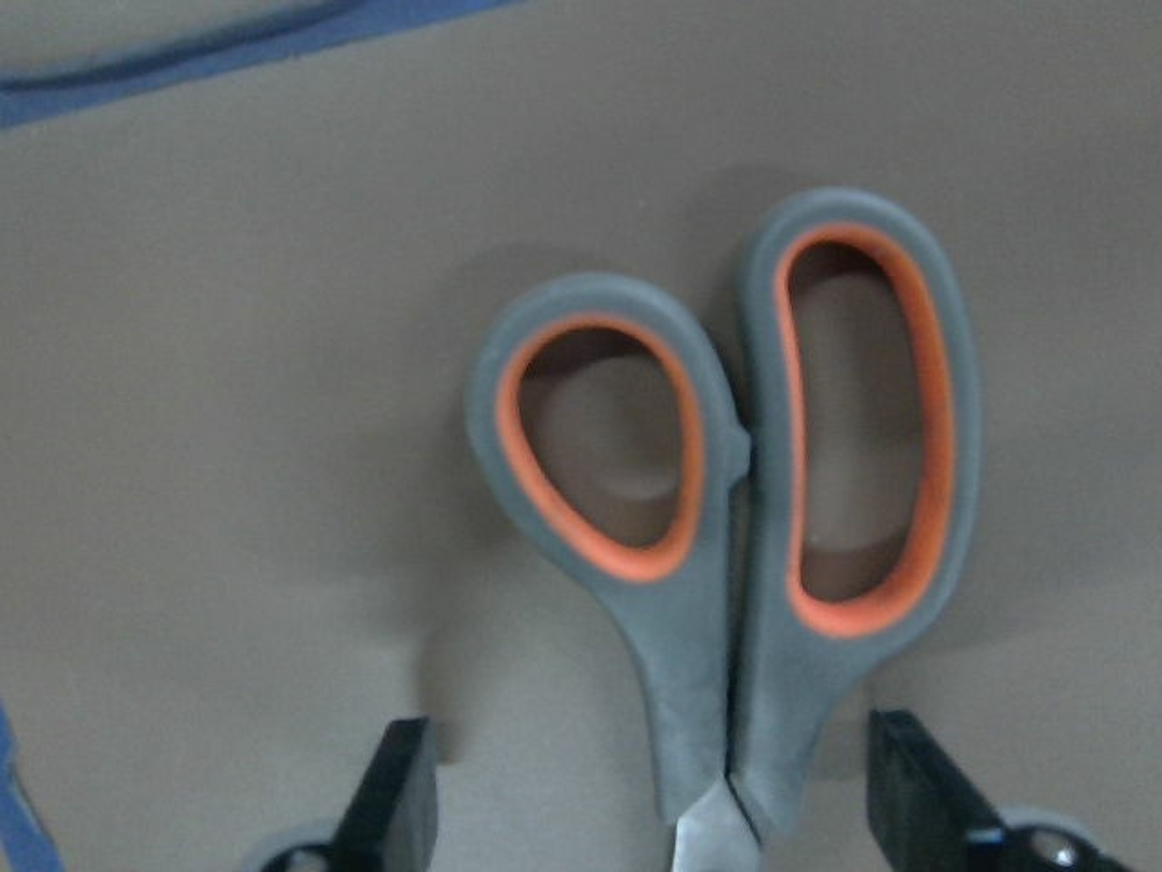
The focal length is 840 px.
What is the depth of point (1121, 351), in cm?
13.5
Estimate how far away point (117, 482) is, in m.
0.143
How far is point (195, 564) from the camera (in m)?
0.146
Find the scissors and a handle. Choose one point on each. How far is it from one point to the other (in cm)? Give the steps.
Scissors: at (736, 707), depth: about 14.3 cm
Handle: at (808, 645), depth: about 14.1 cm
Difference across the image: about 1.6 cm
Depth difference = 14.3 - 14.1 = 0.2 cm
Total distance = sqrt(difference across the image^2 + depth difference^2) = sqrt(1.6^2 + 0.2^2) = 1.6 cm
